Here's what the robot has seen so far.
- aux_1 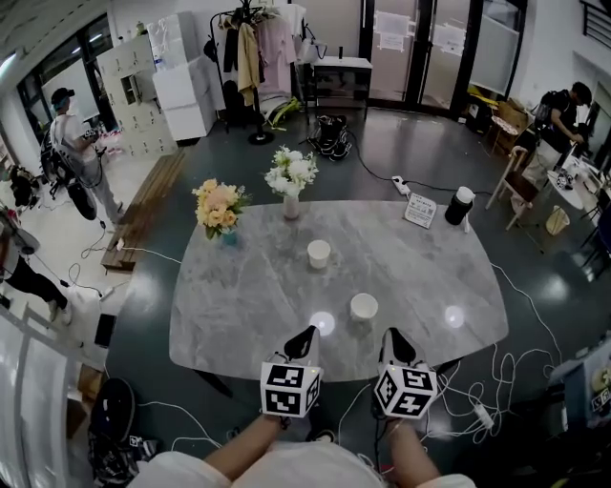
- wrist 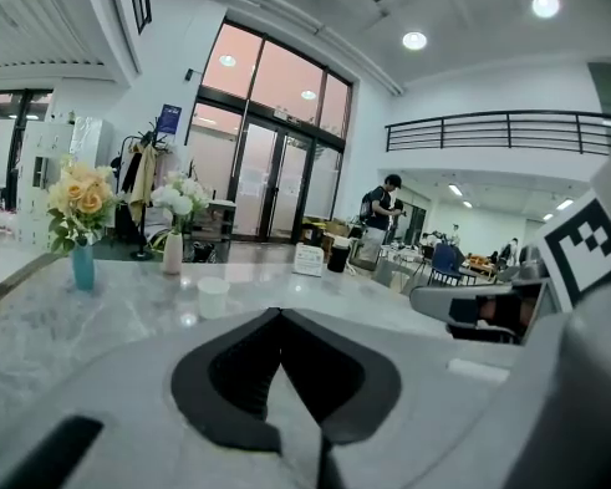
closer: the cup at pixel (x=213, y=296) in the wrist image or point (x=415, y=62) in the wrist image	cup at pixel (x=213, y=296) in the wrist image
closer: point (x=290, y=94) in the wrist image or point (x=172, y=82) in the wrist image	point (x=172, y=82) in the wrist image
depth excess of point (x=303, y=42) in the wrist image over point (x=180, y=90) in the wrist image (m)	0.8
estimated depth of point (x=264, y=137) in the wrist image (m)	3.2
